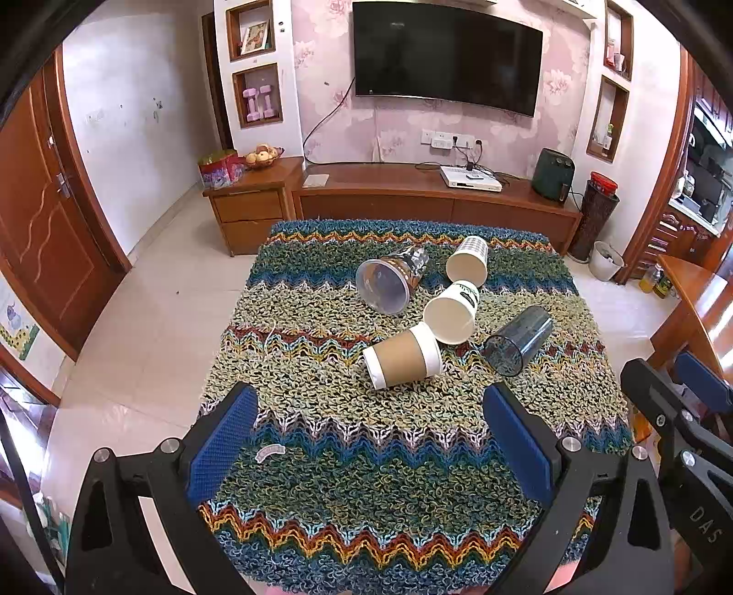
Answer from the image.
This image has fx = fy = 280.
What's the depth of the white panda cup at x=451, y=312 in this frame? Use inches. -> 13.9 in
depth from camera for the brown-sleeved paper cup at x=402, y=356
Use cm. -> 31.6 cm
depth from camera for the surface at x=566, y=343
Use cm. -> 37.8 cm
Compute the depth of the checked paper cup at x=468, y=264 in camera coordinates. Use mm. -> 432 mm
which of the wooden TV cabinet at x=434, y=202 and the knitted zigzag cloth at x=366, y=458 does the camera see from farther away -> the wooden TV cabinet
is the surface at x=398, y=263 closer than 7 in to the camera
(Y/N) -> N
